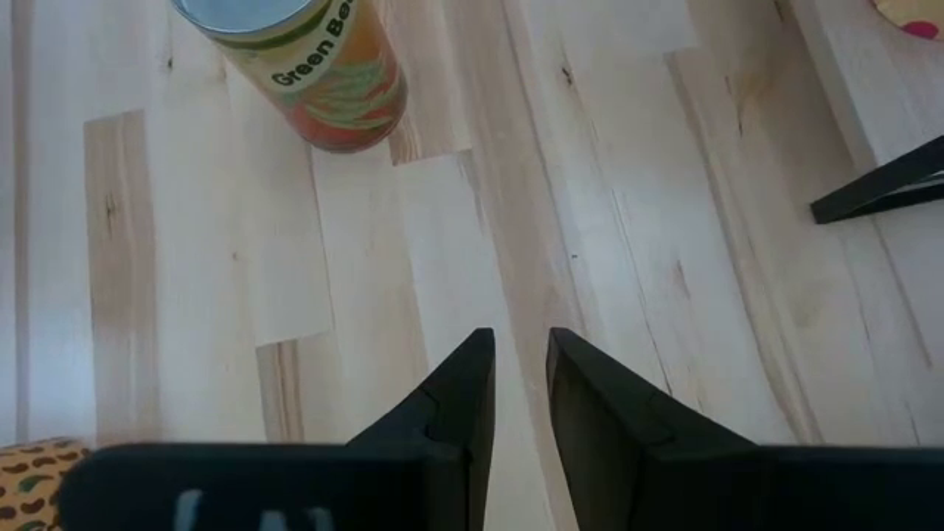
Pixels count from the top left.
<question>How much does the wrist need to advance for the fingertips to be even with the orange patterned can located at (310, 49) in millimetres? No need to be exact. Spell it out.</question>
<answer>One hundred two millimetres.</answer>
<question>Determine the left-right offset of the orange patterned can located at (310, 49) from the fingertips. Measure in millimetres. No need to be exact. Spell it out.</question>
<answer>Left: seventy-four millimetres.</answer>
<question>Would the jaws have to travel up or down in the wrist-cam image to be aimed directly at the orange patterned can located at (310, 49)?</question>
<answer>Up.</answer>
